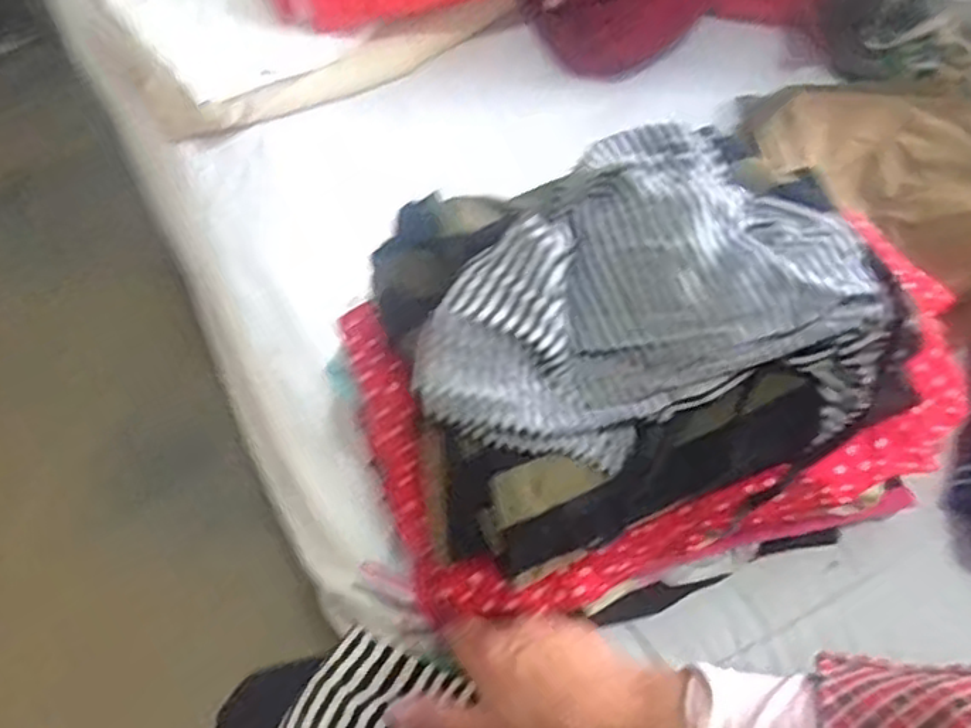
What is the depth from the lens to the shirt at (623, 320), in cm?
40.9
